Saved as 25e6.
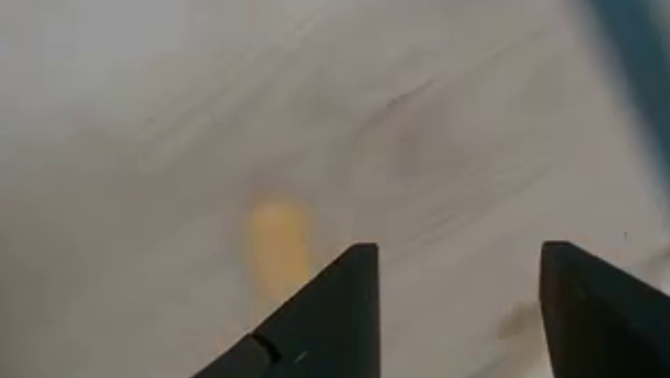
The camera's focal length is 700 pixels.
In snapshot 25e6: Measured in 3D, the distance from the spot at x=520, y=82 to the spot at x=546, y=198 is 4.1 cm.
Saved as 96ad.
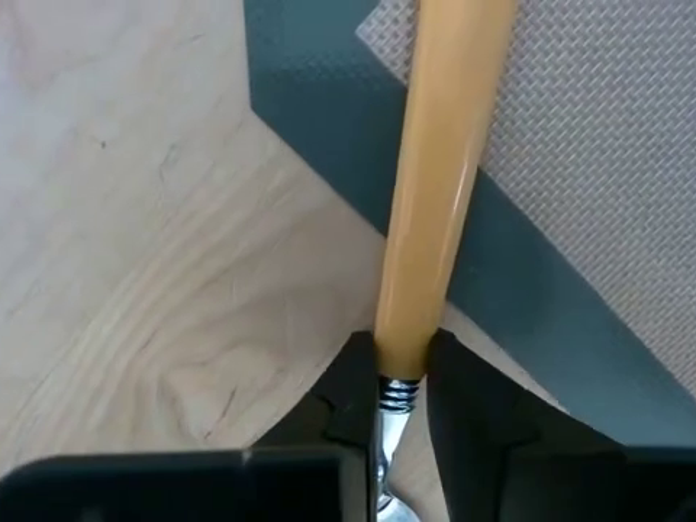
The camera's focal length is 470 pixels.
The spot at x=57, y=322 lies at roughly 10.8 cm from the camera.
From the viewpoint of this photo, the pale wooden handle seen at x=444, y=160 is 9.4 cm away.
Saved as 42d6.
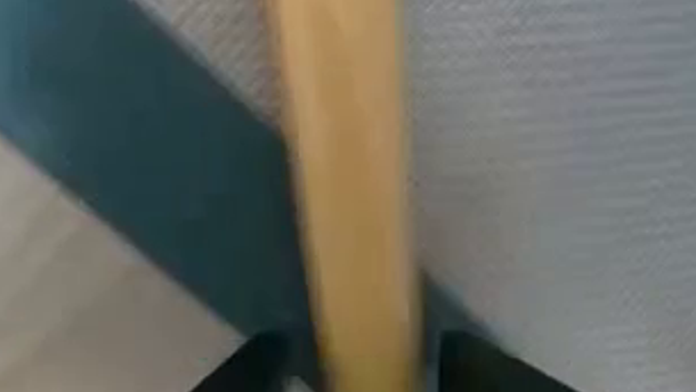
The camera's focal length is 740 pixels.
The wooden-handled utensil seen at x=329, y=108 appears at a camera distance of 9.2 cm.
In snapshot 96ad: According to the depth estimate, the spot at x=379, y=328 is 10.4 cm from the camera.
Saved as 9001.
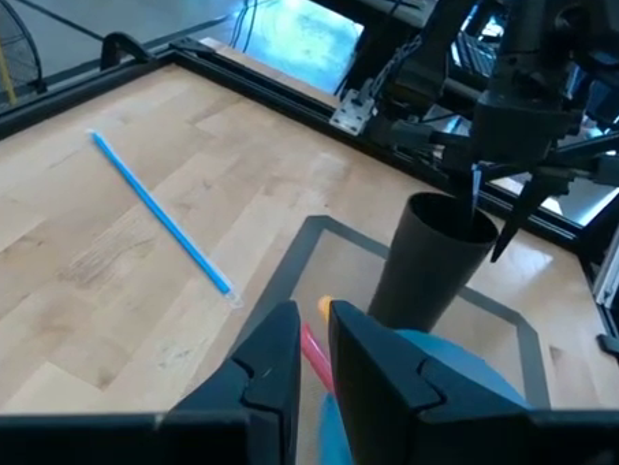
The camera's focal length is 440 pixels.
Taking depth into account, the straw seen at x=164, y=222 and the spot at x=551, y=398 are 42.7 cm apart.
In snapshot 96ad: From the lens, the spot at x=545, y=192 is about 10.4 cm away.
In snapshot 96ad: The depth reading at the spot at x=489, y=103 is 9.3 cm.
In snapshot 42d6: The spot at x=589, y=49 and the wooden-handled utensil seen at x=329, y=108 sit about 4.5 cm from each other.
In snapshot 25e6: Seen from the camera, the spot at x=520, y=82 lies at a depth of 22.3 cm.
